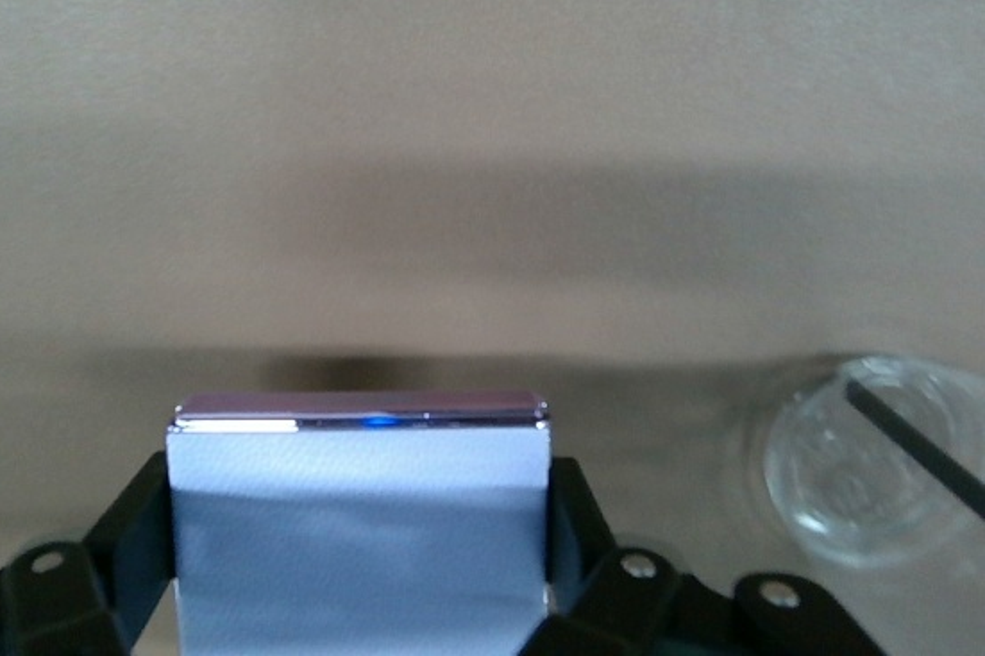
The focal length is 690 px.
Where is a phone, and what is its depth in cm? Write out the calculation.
Pixel: (370, 522)
Endpoints: (174, 523), (546, 523)
Size in the image = 546 - 174 = 372 px
Real size ≈ 7.2 cm
Distance = focal length · real size / size in the image = 690 · 7.2 / 372 = 13.4 cm
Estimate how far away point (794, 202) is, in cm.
17.8
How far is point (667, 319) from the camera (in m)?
0.183
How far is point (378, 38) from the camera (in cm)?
16.6
